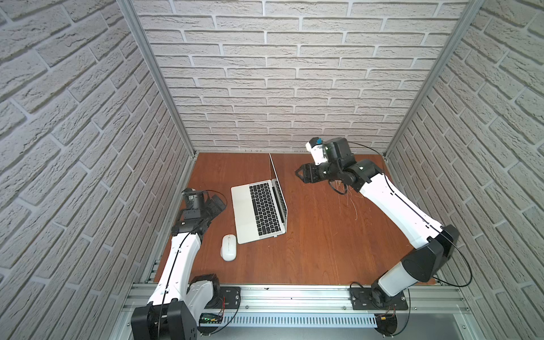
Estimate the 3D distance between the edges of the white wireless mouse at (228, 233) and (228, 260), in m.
0.109
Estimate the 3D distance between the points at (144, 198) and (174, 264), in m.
0.486
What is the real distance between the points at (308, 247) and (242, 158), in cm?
62.4
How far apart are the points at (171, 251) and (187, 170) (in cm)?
76.9
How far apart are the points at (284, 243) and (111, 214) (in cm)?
63.3
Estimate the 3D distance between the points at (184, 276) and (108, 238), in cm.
39.2
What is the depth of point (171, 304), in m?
0.399
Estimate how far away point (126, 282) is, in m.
0.752
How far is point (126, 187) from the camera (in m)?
0.733
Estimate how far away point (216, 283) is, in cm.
67.8
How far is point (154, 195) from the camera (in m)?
0.906
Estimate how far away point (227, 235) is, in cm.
89.9
